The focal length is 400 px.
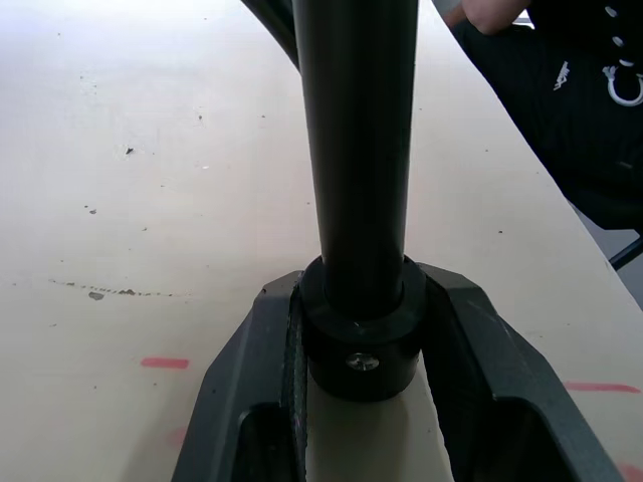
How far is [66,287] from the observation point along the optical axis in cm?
11.3

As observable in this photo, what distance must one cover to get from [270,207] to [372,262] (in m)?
0.076

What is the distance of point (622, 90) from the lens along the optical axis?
0.762 m

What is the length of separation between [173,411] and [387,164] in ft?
0.244

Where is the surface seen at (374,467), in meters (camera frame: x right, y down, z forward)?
(0.011, 0.049, 0.086)

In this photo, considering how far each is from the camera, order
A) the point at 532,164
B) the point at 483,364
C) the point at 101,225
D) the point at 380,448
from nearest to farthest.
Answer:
1. the point at 483,364
2. the point at 380,448
3. the point at 101,225
4. the point at 532,164

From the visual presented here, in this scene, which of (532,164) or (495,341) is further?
(532,164)

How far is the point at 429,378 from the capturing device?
83 millimetres

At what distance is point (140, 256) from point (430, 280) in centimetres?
8.8

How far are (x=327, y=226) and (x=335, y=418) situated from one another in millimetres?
49

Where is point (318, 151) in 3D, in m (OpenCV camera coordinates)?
(-0.001, -0.014, 0.064)

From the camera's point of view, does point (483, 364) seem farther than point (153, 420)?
No

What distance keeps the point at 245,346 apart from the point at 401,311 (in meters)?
0.031

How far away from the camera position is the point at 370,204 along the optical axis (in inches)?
2.57

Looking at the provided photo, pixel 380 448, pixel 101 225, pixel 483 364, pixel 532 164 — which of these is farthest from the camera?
pixel 532 164

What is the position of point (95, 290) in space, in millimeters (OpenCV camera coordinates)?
(-66, 15, 114)

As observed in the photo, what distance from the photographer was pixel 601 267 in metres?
0.127

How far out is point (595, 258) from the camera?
12.9cm

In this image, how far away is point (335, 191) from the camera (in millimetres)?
66

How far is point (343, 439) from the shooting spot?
0.090 m

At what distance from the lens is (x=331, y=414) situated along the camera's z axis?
0.093 metres

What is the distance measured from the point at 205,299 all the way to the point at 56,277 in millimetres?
45

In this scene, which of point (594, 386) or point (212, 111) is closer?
point (594, 386)
